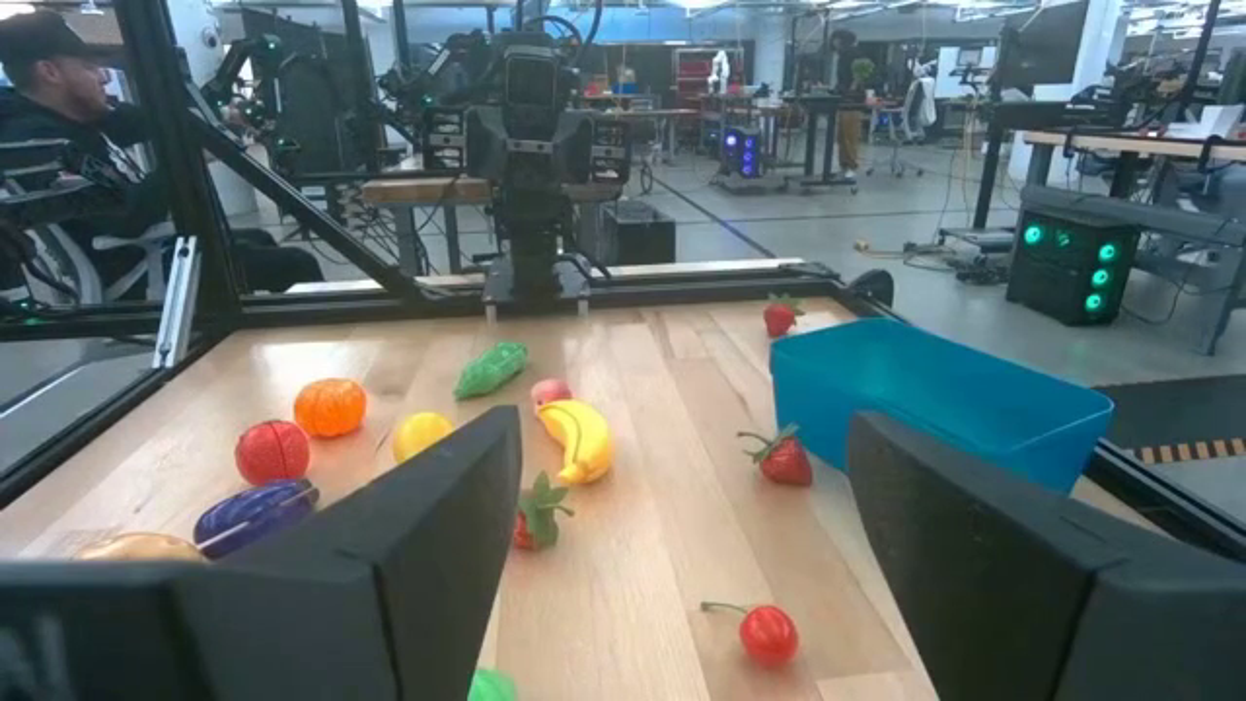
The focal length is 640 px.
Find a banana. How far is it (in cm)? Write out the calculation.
Position in the image: (573, 421)
Edge pixels: (560, 445), (608, 428)
Size in the image = √((608 − 560)² + (445 − 428)²) = 51 px
Actual size ≈ 3.5 cm
Depth = focal length × actual size / size in the image = 640 × 3.5 / 51 = 43.9 cm
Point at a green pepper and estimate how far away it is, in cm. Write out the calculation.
Position in the image: (487, 372)
Edge pixels: (453, 395), (525, 347)
Size in the image = √((525 − 453)² + (395 − 347)²) = 87 px
Actual size ≈ 8.2 cm
Depth = focal length × actual size / size in the image = 640 × 8.2 / 87 = 60.3 cm
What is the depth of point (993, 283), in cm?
370.0
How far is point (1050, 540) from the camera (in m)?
0.065
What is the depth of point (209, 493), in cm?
42.3
